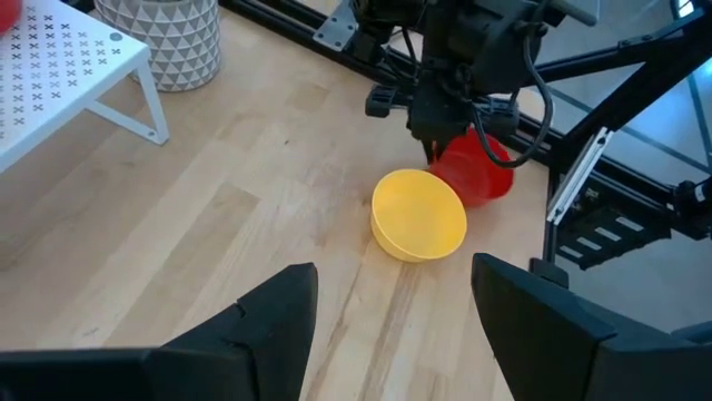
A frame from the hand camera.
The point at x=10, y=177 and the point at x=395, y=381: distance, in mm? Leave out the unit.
445
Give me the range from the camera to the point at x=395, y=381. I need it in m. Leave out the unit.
0.367
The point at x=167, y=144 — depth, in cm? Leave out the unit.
43.0
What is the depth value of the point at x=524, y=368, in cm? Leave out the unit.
7.9
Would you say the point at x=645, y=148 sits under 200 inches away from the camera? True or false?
true
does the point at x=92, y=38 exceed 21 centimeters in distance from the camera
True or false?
true
